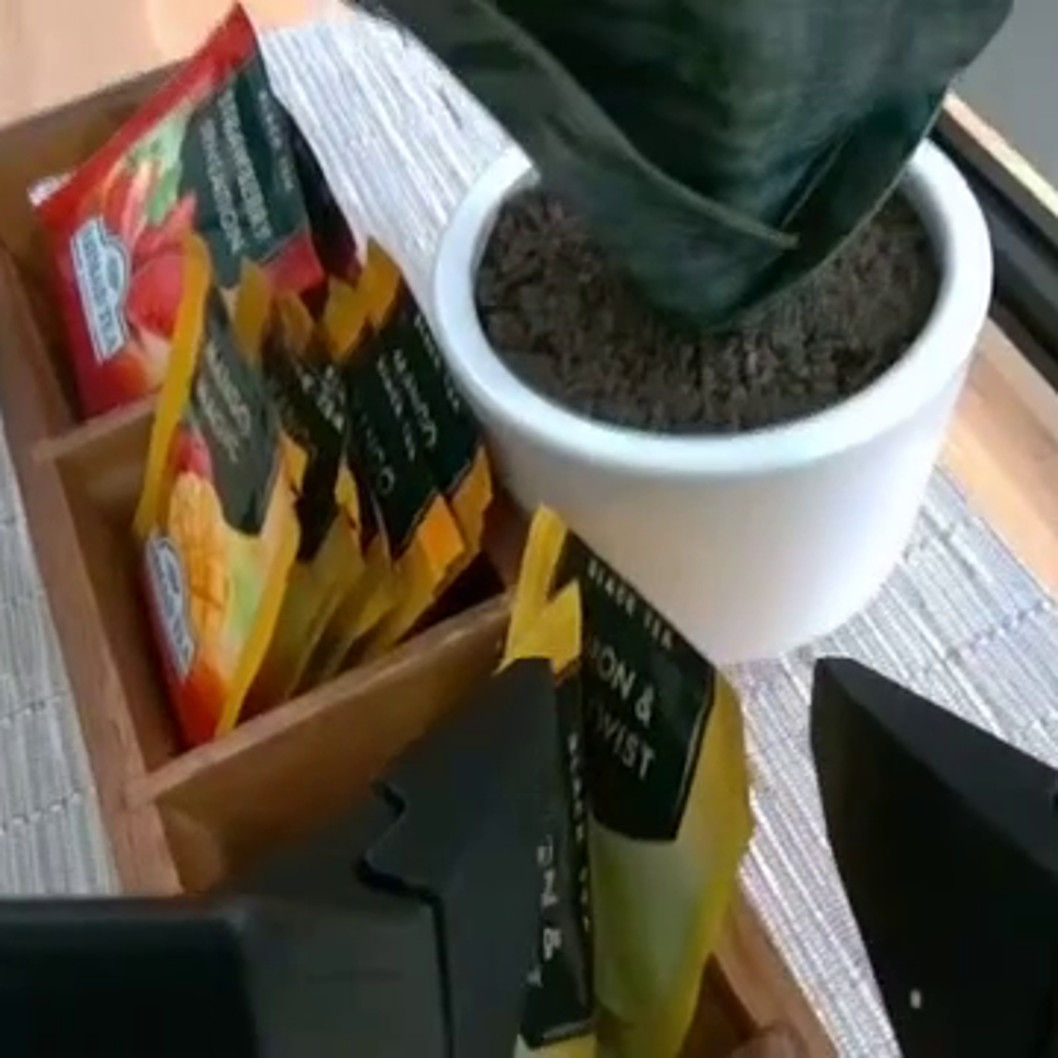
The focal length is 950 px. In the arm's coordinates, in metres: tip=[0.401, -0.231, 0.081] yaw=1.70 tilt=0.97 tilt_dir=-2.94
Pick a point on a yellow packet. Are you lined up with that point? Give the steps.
Yellow packet: pixel (636, 777)
Spot straight below the gripper: (699, 693)
Gap right in the picture ≈ -0.008 m
Gap up in the picture ≈ -0.008 m
Picture right, in the arm's axes = (cos(yaw), sin(yaw)) = (cos(1.70), sin(1.70)) = (-0.129, 0.992)
Picture up, in the arm's axes = (-sin(yaw), cos(yaw)) = (-0.992, -0.129)
Move = gap right × picture right + gap up × picture up = -0.008 × (-0.129, 0.992) + (-0.008) × (-0.992, -0.129) = (0.009, -0.007) m
Goal = tip + move = (0.401, -0.231) + (0.009, -0.007) = (0.410, -0.238) m
Distance to move = √(0.009² + (-0.007)²) = 0.011 m
Lined up (within 0.02 m)? 0.011 < 0.02, so yes
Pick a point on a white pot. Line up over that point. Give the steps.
White pot: pixel (739, 501)
Spot straight below the gripper: (699, 693)
Gap right in the picture ≈ 0.007 m
Gap up in the picture ≈ 0.037 m
Picture right, in the arm's axes = (cos(yaw), sin(yaw)) = (cos(1.70), sin(1.70)) = (-0.129, 0.992)
Picture up, in the arm's axes = (-sin(yaw), cos(yaw)) = (-0.992, -0.129)
Move = gap right × picture right + gap up × picture up = 0.007 × (-0.129, 0.992) + 0.037 × (-0.992, -0.129) = (-0.038, 0.002) m
Goal = tip + move = (0.401, -0.231) + (-0.038, 0.002) = (0.363, -0.229) m
Distance to move = √((-0.038)² + 0.002²) = 0.038 m
Lined up to begin with (within 0.02 m)? 0.038 ≥ 0.02, so no
